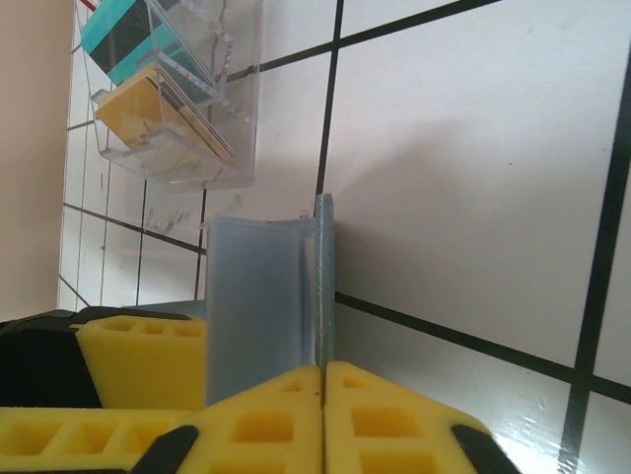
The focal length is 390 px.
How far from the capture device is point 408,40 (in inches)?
5.16

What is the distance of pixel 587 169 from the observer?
93 millimetres

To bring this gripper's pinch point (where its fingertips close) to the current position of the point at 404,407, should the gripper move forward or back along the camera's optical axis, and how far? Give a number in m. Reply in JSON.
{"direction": "back", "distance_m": 0.024}

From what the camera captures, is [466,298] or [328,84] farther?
[328,84]

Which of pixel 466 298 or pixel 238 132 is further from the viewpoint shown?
pixel 238 132

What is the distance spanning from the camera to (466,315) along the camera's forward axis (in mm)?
114

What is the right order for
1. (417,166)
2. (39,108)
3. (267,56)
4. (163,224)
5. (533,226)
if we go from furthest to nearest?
(39,108) > (163,224) > (267,56) > (417,166) > (533,226)

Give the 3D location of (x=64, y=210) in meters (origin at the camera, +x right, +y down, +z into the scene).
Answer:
(-0.338, -0.041, 0.521)

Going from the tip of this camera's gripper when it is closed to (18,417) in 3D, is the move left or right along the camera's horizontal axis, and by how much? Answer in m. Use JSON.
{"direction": "left", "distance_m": 0.065}

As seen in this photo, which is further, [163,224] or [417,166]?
[163,224]

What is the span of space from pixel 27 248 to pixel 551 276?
668mm

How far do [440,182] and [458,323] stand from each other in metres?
0.043

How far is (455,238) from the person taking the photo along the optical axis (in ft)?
0.386

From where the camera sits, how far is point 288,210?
0.176m

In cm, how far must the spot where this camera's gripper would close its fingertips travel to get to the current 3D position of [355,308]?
5.5

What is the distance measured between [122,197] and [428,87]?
304 mm

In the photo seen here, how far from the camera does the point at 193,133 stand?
180 mm

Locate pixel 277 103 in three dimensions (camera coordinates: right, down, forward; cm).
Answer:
(-1.8, -6.5, 18.4)

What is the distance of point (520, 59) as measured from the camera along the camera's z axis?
4.13 inches

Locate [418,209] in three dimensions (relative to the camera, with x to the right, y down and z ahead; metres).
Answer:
(0.034, -0.010, 0.127)

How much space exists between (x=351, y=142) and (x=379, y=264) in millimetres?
48

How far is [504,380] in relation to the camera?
10.6cm

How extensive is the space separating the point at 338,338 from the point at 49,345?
98 millimetres

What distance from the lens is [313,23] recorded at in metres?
0.166

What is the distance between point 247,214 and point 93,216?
297mm

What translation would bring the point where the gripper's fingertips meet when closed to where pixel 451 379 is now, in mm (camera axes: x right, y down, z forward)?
(39, 7, 24)

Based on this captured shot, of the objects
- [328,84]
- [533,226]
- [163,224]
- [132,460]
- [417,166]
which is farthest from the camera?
[163,224]
